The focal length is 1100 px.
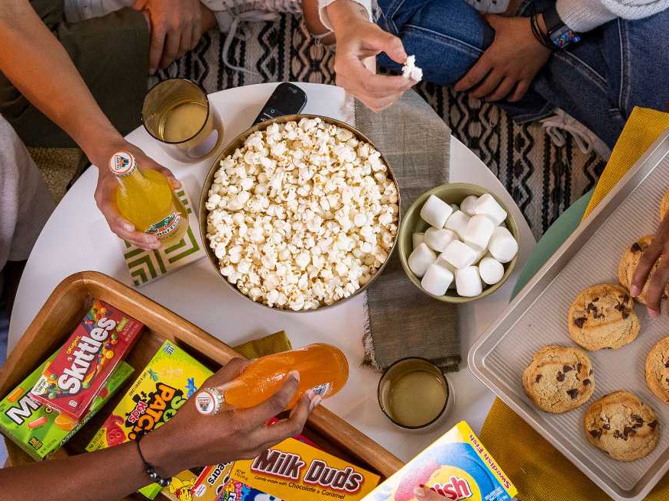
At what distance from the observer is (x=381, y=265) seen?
1.57 meters

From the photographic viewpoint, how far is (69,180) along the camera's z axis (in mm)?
2101

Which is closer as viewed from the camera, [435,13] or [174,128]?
[174,128]

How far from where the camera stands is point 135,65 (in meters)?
2.14

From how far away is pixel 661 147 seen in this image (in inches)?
63.0

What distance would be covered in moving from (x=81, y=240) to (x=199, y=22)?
685 millimetres

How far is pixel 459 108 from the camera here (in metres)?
2.25

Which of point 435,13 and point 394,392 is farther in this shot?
point 435,13

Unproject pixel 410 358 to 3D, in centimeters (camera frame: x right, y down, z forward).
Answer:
(11, 16, 162)

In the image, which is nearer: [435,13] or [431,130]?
[431,130]

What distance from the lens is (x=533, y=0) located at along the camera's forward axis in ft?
7.13

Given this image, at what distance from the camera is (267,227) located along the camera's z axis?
1.61m

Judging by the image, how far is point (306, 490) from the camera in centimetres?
158

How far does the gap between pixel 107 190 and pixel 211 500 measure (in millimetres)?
476

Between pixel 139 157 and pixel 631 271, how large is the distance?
0.74 meters

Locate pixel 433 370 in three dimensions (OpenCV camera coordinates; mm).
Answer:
(148, 174, 1622)

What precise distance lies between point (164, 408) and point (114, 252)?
10.8 inches

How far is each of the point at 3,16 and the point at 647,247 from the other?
1.13 metres

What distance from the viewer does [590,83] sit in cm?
205

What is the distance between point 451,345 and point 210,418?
373 mm

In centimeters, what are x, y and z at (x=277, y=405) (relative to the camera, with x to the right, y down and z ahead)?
(-7, 20, 146)
